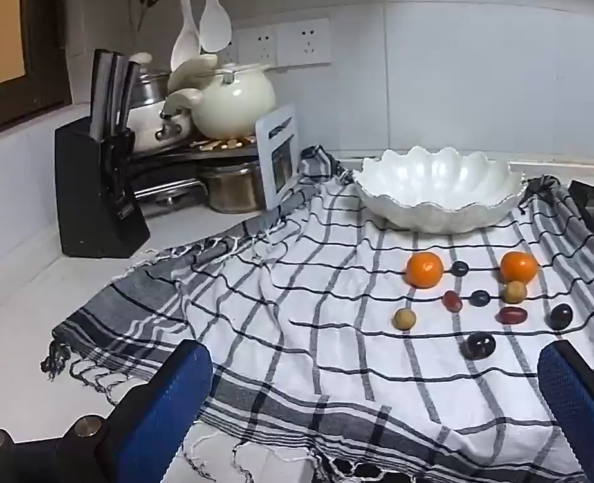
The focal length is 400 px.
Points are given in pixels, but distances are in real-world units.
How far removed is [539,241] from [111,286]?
62.3 cm

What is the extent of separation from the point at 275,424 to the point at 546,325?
292 mm

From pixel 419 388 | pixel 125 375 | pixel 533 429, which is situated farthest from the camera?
pixel 125 375

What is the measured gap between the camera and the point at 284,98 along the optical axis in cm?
78.0

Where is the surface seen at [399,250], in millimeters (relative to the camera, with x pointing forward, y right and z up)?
(537, 141, -13)

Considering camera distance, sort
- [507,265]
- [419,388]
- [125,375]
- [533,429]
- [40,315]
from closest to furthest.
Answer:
1. [533,429]
2. [419,388]
3. [125,375]
4. [507,265]
5. [40,315]

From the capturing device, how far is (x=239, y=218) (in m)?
0.71

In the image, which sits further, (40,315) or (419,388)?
(40,315)

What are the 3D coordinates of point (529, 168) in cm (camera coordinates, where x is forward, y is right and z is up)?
(67.9, 45.7, 14.6)

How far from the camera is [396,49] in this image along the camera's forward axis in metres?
0.67

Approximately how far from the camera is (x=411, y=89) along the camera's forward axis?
27.38 inches

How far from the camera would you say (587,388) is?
0.239ft

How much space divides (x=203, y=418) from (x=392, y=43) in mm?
679

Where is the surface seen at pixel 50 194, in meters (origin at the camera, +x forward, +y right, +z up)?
(0.679, -0.501, 0.087)

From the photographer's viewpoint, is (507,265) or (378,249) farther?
(378,249)

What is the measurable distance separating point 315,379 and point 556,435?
221 mm

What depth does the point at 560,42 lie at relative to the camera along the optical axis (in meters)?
0.55

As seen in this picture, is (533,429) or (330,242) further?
(330,242)

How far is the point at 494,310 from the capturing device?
39.3cm

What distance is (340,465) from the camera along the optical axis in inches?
12.11

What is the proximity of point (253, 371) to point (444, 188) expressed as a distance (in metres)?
0.50

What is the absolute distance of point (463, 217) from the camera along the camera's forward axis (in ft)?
1.64

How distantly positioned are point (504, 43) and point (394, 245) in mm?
444
